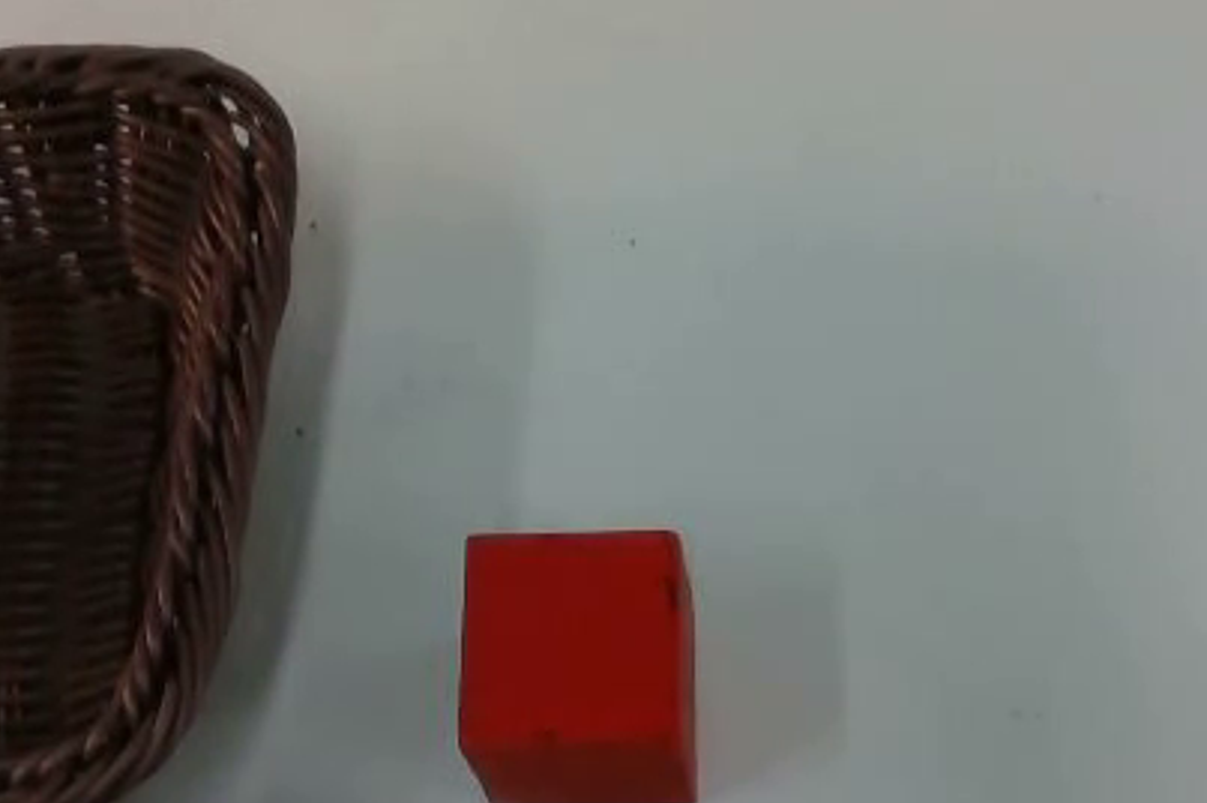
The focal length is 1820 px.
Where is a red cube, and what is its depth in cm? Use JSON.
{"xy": [579, 669], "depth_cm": 39.0}
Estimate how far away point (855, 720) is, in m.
0.43
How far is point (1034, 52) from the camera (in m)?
0.51
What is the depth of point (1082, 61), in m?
0.51
